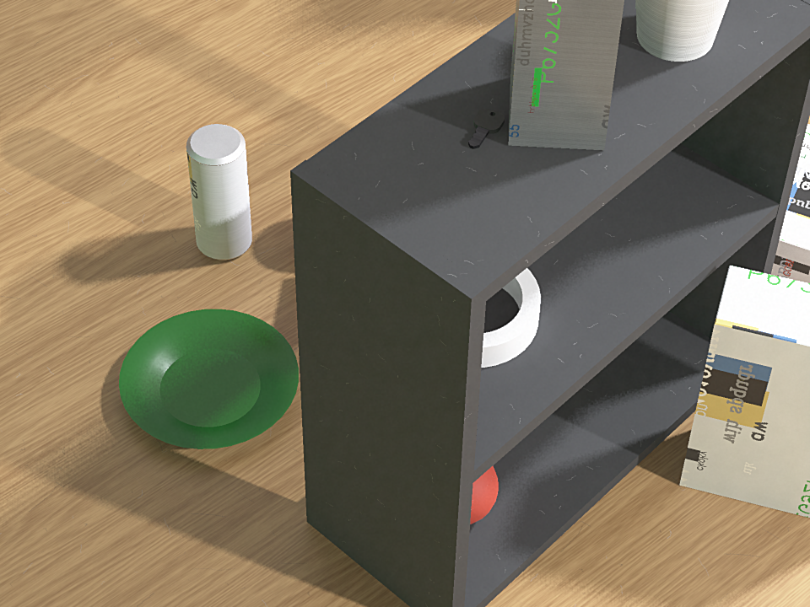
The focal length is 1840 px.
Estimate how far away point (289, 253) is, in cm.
175.3
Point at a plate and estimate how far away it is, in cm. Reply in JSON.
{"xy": [208, 378], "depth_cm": 164.7}
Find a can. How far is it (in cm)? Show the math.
Location: (219, 191)
Endpoints: (192, 194), (248, 189)
Size in the image = √((248 - 192)² + (194 - 189)²) = 56 px
True size ≈ 5.1 cm
Distance = focal length × true size / size in the image = 1840 × 5.1 / 56 = 167.6 cm
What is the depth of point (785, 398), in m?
1.459
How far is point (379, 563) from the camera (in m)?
1.495
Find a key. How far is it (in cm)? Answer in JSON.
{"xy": [485, 126], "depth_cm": 126.4}
